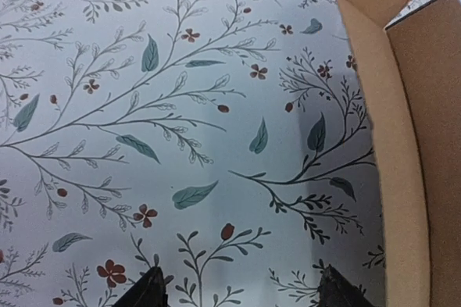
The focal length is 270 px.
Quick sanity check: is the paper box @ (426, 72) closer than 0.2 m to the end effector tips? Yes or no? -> Yes.
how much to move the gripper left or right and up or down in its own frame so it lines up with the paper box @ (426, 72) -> 0.114 m to the right, 0.072 m up.
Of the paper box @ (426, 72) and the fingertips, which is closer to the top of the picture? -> The paper box @ (426, 72).
